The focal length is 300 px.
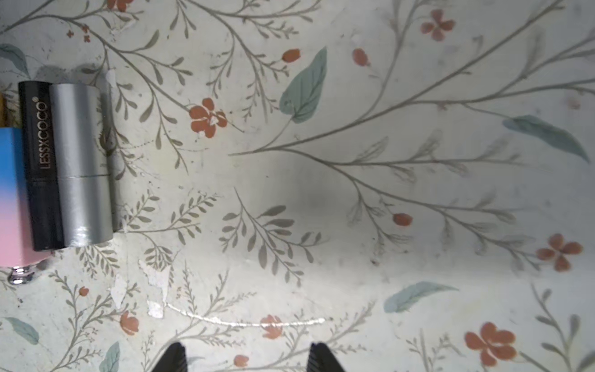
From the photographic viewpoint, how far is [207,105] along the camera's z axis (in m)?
0.149

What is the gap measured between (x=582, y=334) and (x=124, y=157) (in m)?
0.226

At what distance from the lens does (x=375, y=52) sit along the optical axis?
14.5 cm

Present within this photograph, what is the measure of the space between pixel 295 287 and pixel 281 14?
12.4 cm

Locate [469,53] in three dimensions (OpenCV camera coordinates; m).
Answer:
(0.072, -0.053, 0.144)

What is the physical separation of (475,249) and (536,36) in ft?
0.283

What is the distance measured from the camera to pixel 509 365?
15.2 cm

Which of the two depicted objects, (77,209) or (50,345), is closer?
(77,209)

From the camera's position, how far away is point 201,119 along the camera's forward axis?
0.150 meters

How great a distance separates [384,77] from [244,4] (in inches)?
2.90

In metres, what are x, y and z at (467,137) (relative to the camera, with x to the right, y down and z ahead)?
(0.072, -0.020, 0.146)

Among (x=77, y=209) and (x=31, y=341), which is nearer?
(x=77, y=209)

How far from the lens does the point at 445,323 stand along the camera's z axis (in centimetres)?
15.2

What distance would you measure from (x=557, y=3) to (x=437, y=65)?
1.89 inches

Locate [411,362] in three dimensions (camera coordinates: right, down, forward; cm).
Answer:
(5.3, 7.8, 15.4)

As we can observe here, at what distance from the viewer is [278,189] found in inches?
5.94

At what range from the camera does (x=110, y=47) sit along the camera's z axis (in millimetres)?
149

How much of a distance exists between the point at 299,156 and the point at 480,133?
0.257 feet

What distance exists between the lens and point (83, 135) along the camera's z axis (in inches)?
5.24

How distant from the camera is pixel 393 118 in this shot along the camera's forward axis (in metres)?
0.147
